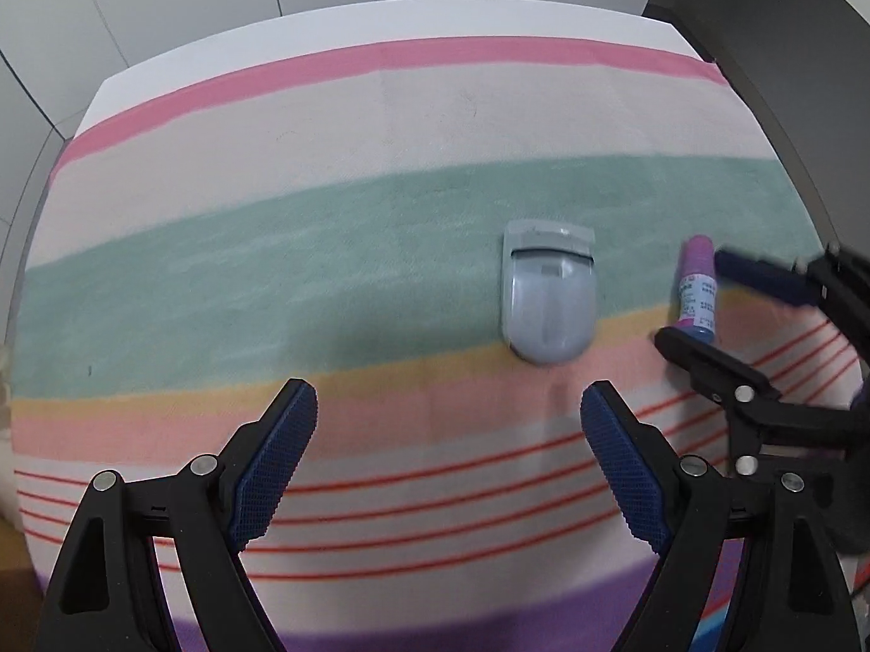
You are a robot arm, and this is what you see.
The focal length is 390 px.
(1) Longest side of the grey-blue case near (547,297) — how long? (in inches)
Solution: Roughly 2.2 inches.
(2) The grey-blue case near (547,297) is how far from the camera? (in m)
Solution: Roughly 0.141 metres.
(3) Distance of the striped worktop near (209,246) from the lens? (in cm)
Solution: Roughly 15.6 centimetres.
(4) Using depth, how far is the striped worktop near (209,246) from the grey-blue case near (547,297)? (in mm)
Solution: Roughly 150 millimetres.
